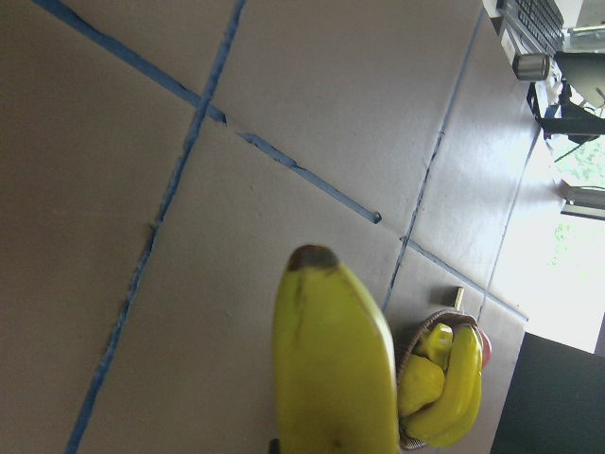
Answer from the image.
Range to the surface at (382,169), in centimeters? It's roughly 58.4 centimeters from the lens.
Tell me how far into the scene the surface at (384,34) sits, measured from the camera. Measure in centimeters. Roughly 53.2 centimeters from the viewpoint.
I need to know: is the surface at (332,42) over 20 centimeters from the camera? Yes
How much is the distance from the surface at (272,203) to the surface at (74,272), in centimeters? Roughly 19.7 centimeters in a straight line.
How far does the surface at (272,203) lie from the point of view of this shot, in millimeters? Roughly 451 millimeters from the viewpoint.
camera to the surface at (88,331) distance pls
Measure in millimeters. Depth: 335 millimeters.
